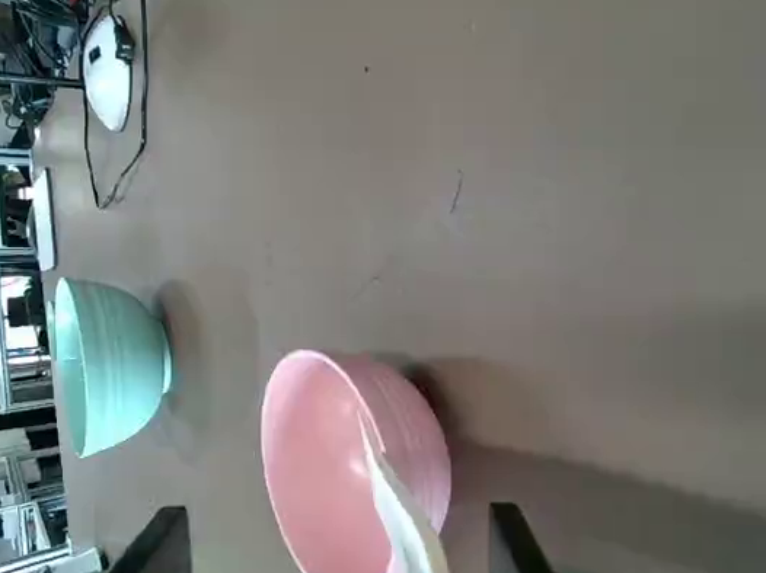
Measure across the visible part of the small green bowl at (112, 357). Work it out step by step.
Real size ≈ 16.4 cm
Edges: (97, 284), (128, 437)
Size in the image = √((128 − 97)² + (437 − 284)²) = 156 px
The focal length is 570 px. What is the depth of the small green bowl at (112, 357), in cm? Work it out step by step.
Depth = focal length × real size / size in the image = 570 × 16.4 / 156 = 59.9 cm
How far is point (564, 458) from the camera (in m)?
0.219
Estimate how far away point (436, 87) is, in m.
0.259
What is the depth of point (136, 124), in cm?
67.6
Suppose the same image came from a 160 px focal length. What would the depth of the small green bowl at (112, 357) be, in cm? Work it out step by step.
Depth = focal length × real size / size in the image = 160 × 16.4 / 156 = 16.8 cm
